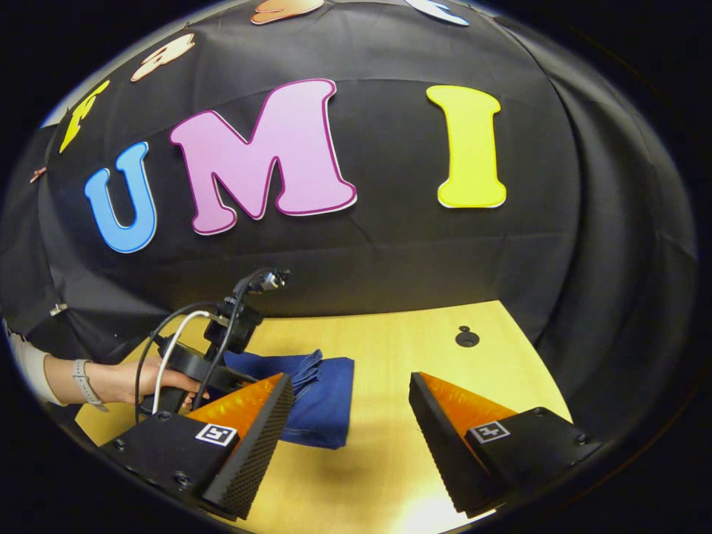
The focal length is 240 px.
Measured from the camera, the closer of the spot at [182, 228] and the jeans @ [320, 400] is the jeans @ [320, 400].
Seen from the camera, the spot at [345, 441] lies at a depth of 272 millimetres.
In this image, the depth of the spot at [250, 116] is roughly 336 millimetres.
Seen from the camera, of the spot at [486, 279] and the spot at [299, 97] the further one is the spot at [486, 279].
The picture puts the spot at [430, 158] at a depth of 368 millimetres.
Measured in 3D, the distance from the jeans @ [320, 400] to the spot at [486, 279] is 473 millimetres.
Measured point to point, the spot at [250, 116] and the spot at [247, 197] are 197 millimetres apart.
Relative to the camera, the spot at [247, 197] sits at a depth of 424 millimetres.
